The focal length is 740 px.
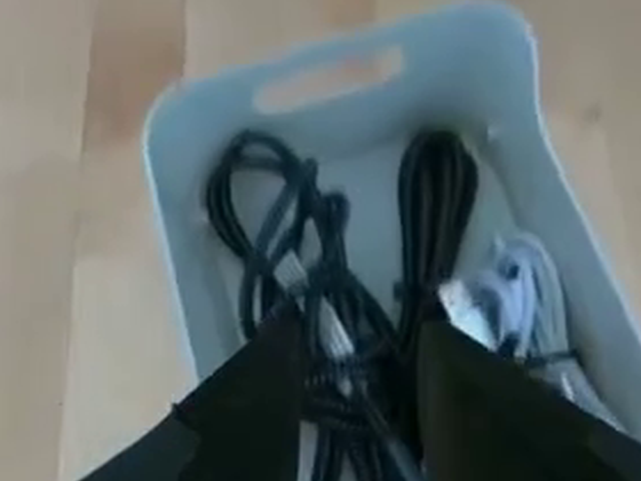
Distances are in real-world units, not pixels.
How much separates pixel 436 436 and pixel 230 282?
0.692 feet

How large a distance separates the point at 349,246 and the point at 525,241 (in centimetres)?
7.0

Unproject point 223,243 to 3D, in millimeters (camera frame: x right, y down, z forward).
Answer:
(-40, 1, 298)

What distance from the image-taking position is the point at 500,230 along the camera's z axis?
0.301 m

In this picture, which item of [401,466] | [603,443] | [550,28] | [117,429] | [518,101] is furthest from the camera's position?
[550,28]

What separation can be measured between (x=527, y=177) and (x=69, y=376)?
0.202 m

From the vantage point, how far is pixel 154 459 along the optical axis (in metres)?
0.065

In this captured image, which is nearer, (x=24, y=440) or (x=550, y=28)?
(x=24, y=440)

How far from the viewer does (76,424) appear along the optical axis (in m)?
0.300

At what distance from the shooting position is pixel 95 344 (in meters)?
0.312

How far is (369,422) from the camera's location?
25.1 cm

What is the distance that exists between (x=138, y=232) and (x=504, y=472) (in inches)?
10.87

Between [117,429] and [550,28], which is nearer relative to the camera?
[117,429]

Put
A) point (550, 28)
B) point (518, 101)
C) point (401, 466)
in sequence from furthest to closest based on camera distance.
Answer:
1. point (550, 28)
2. point (518, 101)
3. point (401, 466)

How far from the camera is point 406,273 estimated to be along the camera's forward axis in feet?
0.927

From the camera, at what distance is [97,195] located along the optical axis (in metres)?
0.337

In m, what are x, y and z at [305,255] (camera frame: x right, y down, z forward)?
(-0.006, 0.006, 0.291)

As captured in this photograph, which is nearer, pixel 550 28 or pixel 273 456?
pixel 273 456

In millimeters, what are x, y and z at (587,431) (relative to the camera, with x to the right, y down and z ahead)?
(25, 18, 72)

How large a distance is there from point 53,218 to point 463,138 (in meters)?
0.185

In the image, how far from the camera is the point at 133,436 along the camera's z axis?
29.8cm

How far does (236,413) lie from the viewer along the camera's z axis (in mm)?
74

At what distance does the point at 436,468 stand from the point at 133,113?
29.1cm
